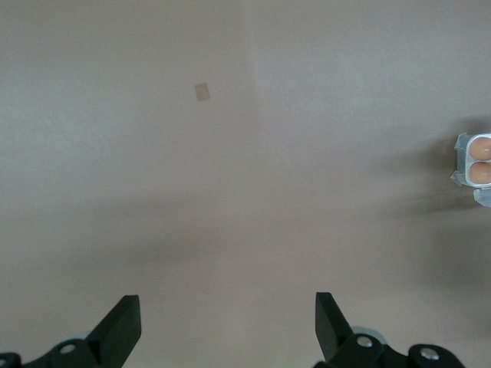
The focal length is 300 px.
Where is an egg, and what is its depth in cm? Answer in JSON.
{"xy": [478, 152], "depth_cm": 54.0}
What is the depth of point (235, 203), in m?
0.584
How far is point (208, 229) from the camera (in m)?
0.591
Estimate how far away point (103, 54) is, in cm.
53.6
